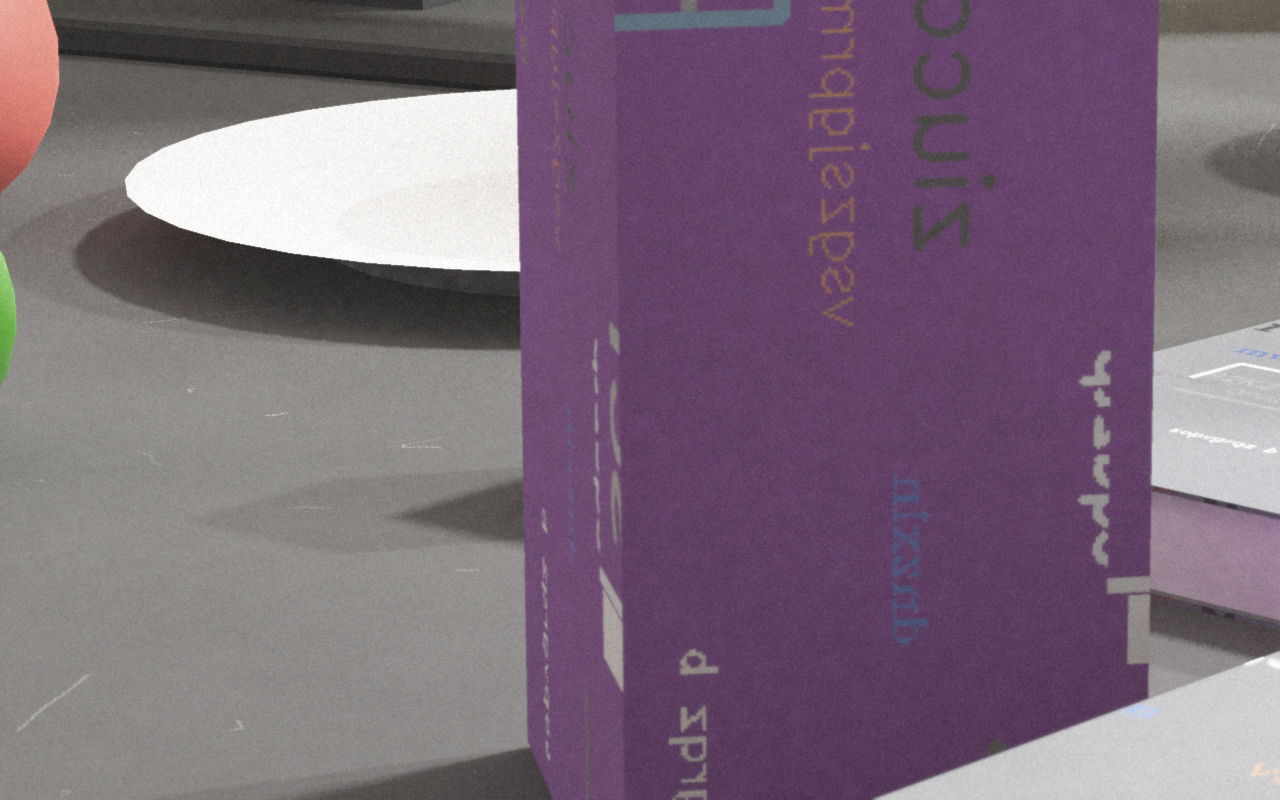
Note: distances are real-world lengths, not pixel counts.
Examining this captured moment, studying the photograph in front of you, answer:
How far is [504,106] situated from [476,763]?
1.513 ft

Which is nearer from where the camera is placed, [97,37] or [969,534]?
[969,534]

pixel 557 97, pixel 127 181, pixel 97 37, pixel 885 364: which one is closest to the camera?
pixel 885 364

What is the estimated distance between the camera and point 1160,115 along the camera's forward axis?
1.170m

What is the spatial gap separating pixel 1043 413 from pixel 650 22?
7.0 cm

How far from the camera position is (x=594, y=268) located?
1.934ft

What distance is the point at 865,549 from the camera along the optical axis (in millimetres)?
583

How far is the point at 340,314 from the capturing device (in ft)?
3.149

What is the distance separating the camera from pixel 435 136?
109.6cm

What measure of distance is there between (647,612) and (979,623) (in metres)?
0.042

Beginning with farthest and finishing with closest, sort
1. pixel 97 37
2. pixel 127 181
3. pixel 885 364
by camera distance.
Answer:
pixel 97 37 → pixel 127 181 → pixel 885 364

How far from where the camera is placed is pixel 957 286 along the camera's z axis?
577 millimetres

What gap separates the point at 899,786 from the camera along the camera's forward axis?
59.1cm

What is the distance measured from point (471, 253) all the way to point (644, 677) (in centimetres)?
42.2

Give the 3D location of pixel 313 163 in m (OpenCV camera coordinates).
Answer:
(-0.074, -0.054, 1.066)

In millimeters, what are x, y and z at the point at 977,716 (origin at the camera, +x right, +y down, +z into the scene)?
(42, 40, 590)

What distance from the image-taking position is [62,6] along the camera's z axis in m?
1.295

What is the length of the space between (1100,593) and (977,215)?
51 mm

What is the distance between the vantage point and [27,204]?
107.5 centimetres

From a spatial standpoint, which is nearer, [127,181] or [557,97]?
[557,97]

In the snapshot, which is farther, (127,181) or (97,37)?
(97,37)

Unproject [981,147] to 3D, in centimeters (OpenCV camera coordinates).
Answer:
(4.2, -3.1, 57.3)

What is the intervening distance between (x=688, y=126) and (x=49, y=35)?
1.617 feet
